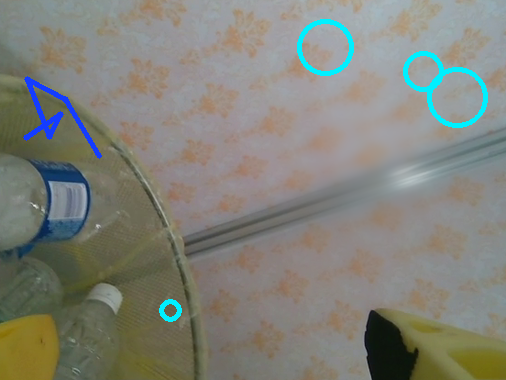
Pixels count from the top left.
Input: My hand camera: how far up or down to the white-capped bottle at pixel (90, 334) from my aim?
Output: Down by 154 mm.
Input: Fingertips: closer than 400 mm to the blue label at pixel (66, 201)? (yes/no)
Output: Yes.
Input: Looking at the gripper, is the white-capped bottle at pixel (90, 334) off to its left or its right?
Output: Left.
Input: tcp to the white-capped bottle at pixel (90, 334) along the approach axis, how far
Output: 141 mm.
